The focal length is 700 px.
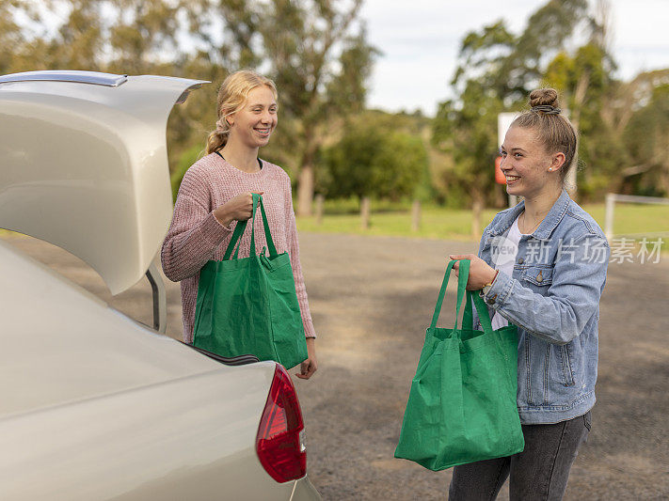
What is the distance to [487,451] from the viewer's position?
1.99m

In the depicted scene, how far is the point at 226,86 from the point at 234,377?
1370 mm

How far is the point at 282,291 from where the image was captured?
243cm

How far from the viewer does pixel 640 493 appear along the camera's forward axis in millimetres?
3686

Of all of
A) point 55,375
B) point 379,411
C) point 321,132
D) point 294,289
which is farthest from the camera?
point 321,132

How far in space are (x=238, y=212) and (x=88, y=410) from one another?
103cm

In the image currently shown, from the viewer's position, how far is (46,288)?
149 cm

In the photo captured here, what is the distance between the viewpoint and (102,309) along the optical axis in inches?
62.0

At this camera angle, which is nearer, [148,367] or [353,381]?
[148,367]

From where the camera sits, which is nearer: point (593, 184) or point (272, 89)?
point (272, 89)

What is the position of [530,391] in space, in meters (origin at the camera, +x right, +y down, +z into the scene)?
(0.59, 0.43, 2.12)

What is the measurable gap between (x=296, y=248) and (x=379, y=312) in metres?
5.57

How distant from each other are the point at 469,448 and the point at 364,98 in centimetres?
3170

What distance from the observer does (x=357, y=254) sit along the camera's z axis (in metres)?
14.7

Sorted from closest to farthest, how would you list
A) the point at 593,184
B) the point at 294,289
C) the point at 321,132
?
the point at 294,289 → the point at 321,132 → the point at 593,184

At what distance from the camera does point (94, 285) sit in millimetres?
9796

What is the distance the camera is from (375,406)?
4.97 m

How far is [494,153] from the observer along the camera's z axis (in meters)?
36.6

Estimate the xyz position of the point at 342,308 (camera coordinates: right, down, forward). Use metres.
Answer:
(0.09, 0.72, 8.60)

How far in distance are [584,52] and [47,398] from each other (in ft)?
153

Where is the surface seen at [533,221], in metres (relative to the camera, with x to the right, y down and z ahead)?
(0.64, -0.09, 2.26)

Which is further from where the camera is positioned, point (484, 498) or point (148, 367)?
point (484, 498)

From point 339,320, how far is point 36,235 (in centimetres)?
624
